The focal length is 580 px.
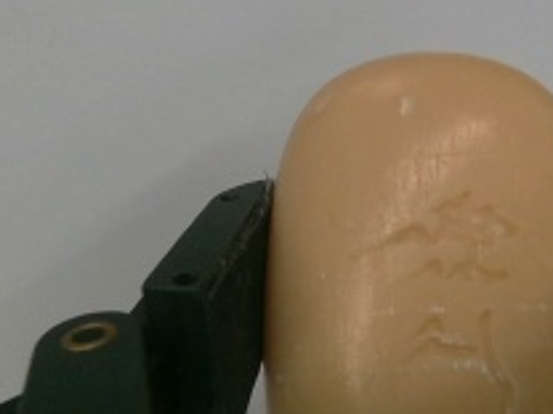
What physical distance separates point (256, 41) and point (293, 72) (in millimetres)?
20

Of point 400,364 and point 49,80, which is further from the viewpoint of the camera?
point 49,80

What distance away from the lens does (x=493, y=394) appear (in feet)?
0.225

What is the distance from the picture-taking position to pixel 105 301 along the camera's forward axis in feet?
0.576

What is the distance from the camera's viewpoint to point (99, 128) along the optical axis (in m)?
0.202

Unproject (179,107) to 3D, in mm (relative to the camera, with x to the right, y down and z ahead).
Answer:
(-31, -34, 202)

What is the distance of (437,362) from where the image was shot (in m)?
0.071

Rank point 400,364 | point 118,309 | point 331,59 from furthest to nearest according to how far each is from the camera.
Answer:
point 331,59 → point 118,309 → point 400,364

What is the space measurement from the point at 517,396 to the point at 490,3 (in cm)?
17.8

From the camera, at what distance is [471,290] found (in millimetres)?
73

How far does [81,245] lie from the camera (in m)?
0.184

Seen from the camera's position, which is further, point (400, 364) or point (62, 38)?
point (62, 38)

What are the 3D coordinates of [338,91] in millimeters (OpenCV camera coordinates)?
(10, -19, 94)

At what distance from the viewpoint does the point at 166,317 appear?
0.072 meters

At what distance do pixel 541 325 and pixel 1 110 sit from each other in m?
0.193

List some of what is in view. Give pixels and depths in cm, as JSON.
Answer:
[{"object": "soap", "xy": [453, 295], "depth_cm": 7.3}]

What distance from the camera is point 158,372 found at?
0.238 ft
